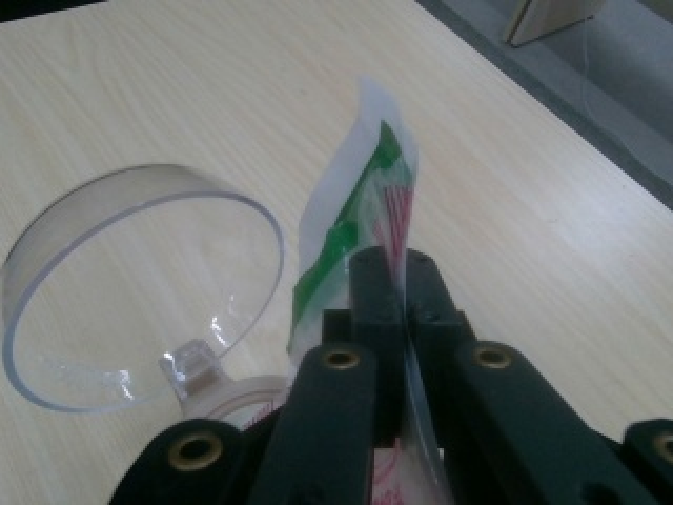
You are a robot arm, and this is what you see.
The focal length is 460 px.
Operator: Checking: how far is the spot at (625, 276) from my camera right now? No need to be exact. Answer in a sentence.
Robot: The distance from the camera to the spot at (625, 276) is 14 inches.
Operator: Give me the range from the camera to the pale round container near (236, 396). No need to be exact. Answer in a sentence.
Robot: The estimated depth of the pale round container near (236, 396) from the camera is 7 inches.
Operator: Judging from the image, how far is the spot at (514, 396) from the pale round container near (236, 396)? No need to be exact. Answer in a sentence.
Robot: The Euclidean distance from the spot at (514, 396) to the pale round container near (236, 396) measures 5 inches.
